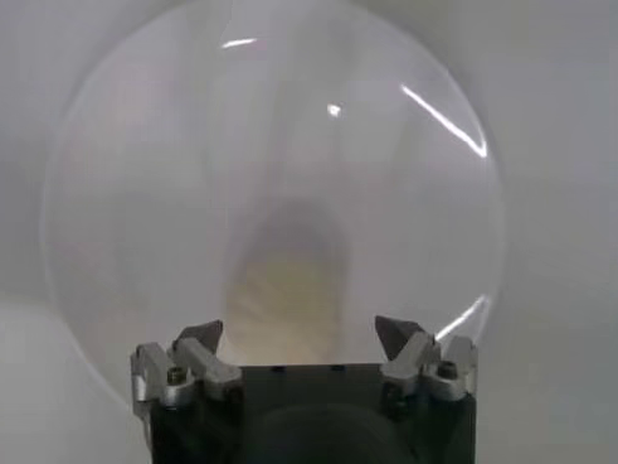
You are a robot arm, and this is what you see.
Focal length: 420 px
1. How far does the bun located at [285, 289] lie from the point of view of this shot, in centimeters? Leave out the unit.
29.9
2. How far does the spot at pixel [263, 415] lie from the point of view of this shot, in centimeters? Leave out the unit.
13.2
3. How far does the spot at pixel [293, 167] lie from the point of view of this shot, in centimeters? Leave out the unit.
30.9
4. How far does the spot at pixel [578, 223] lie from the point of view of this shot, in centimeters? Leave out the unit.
34.8
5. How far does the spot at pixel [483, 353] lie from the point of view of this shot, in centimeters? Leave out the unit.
32.2
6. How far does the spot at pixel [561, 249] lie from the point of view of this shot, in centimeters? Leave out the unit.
34.3
